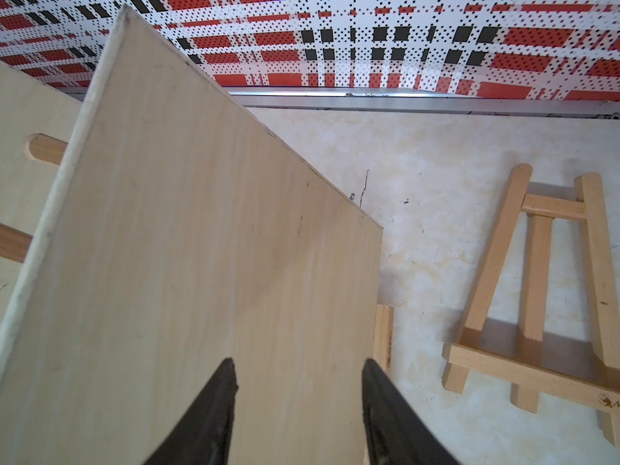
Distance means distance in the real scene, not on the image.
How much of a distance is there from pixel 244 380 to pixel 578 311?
404 mm

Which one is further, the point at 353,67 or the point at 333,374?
the point at 353,67

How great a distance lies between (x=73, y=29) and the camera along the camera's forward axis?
1.453 ft

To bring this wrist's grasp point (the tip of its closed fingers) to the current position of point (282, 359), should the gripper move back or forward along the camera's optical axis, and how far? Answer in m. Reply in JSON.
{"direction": "forward", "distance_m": 0.080}

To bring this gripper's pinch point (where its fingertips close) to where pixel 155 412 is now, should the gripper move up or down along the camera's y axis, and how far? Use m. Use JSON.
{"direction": "down", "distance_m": 0.022}

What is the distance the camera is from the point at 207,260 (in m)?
0.128

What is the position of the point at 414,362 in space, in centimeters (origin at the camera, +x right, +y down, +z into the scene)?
(13.2, 15.5, 34.5)

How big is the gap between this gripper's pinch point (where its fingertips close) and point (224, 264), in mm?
67

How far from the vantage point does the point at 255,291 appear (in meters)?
0.155

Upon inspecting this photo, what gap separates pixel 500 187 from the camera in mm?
380

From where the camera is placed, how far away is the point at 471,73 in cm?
41.9

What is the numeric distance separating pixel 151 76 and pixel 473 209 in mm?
402

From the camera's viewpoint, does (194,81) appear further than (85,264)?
Yes

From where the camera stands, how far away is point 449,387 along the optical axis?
0.319 metres

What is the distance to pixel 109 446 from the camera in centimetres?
9.4

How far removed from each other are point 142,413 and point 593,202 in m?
0.474

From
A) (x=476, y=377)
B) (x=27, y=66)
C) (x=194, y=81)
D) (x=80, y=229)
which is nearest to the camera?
(x=80, y=229)

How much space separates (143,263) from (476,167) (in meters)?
0.433

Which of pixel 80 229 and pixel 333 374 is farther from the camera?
pixel 333 374

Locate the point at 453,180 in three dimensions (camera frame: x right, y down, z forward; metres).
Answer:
(0.207, -0.071, 0.392)

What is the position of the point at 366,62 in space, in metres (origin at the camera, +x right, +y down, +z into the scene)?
(0.094, -0.269, 0.446)

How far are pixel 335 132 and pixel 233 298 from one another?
14.27 inches

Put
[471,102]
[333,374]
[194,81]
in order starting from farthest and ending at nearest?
[471,102] > [333,374] > [194,81]

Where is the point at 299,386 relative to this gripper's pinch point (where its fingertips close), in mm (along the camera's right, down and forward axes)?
(-3, 56, 97)

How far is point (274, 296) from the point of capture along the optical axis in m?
0.169

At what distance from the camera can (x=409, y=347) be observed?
0.349 metres

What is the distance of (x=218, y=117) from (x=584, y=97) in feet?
1.780
